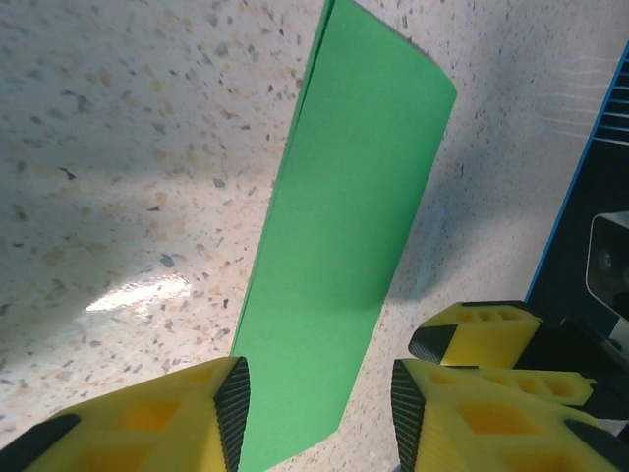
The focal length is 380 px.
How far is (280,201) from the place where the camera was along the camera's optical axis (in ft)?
0.432

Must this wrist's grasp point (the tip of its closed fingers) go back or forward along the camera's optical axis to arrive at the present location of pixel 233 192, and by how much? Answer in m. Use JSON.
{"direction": "forward", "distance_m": 0.023}

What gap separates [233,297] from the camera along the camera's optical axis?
0.430 feet

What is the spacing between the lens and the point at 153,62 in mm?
87

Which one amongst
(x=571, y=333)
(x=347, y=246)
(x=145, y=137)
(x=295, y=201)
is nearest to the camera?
(x=145, y=137)

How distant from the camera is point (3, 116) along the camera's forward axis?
0.233ft

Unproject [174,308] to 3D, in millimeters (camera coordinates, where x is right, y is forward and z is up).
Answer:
(-42, 115, -22)

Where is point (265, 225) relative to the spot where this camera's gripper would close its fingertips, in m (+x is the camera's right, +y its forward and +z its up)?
(-0.018, 0.038, 0.038)

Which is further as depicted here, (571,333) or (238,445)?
(571,333)

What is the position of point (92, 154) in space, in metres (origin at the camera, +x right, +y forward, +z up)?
(-0.049, 0.084, 0.018)

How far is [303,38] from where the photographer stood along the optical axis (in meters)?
0.115

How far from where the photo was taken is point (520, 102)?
27.1 cm

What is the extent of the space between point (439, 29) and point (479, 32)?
0.134 ft

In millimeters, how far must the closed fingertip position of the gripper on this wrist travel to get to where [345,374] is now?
131

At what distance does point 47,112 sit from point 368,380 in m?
0.221

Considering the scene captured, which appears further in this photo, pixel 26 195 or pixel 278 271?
pixel 278 271

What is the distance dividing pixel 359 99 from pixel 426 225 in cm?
10.6

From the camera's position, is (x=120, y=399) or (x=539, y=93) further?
(x=539, y=93)

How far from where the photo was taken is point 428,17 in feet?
0.514

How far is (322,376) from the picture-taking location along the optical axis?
0.197 meters

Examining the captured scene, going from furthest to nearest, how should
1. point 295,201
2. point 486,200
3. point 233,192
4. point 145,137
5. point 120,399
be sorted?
point 486,200, point 295,201, point 233,192, point 145,137, point 120,399

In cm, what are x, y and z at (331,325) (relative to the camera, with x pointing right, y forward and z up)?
(0.8, 18.6, -4.4)

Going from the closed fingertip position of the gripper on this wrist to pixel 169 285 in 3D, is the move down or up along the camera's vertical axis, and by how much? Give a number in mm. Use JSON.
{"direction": "up", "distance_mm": 20}

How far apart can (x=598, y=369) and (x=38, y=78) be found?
0.228 metres

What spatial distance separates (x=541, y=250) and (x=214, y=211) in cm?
54.8

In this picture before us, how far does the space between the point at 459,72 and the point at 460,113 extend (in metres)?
0.024

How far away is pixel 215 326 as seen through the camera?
0.425 feet
